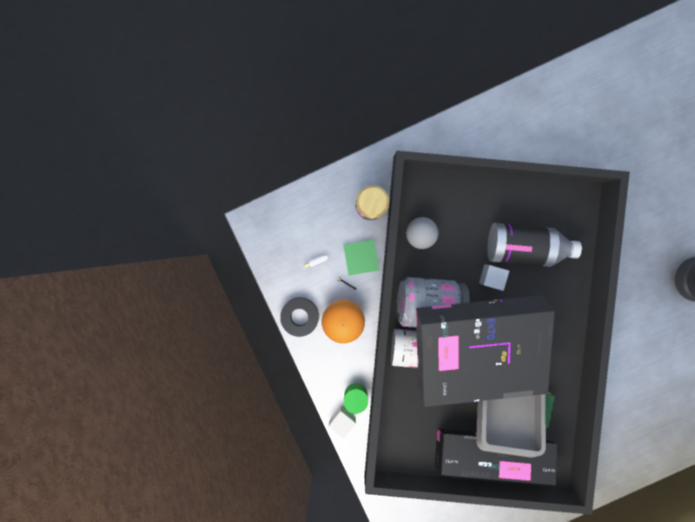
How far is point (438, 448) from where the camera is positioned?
1.03 m

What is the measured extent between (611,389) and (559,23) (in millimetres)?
1286

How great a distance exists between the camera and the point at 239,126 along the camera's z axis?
185.7 cm

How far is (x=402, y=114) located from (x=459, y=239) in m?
0.92

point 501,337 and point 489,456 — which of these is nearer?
point 501,337

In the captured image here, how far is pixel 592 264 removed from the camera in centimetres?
105.2

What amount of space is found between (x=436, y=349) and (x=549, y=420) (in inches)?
11.67

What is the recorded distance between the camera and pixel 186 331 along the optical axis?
4.472ft

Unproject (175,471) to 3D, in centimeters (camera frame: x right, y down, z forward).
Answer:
(-30.1, 36.7, 99.3)

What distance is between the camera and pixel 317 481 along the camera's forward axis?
1.91m

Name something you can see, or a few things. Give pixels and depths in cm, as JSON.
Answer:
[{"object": "block", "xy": [342, 422], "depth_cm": 103.1}, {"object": "bottle", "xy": [529, 245], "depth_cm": 98.2}]

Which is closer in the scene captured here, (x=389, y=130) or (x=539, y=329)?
(x=539, y=329)

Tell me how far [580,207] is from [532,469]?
476 millimetres

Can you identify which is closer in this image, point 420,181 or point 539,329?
point 539,329

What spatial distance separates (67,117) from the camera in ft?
6.09

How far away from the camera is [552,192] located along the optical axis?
104.6 cm

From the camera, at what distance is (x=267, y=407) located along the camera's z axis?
174.7cm

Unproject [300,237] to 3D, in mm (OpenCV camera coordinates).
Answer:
(-88, -44, 1054)
